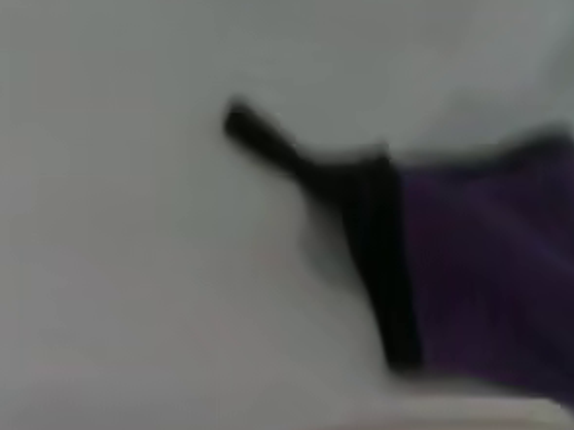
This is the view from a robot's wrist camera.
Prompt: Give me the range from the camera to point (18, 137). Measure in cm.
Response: 45.3 centimetres.

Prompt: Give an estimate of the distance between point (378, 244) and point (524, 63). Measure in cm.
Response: 15.4 centimetres.

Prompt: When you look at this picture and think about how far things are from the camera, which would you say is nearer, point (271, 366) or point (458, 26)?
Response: Point (271, 366).

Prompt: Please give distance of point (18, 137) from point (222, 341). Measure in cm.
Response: 13.2 centimetres.

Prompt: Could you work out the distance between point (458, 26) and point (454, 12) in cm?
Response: 1.1 centimetres.

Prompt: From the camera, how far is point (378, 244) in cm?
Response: 38.6 centimetres.

